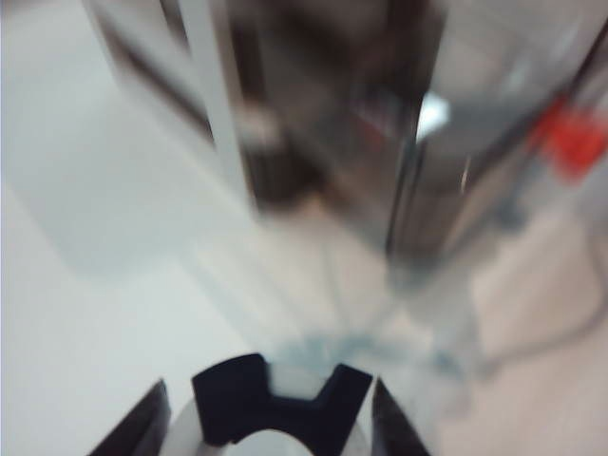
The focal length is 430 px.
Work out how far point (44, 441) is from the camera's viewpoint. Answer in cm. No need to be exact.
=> 16cm
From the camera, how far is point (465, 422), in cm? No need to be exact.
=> 16cm
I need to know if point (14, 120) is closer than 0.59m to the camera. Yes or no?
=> Yes
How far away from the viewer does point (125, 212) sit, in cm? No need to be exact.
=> 21cm
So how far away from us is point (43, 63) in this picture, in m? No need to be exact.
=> 0.26m
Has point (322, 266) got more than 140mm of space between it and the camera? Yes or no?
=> Yes
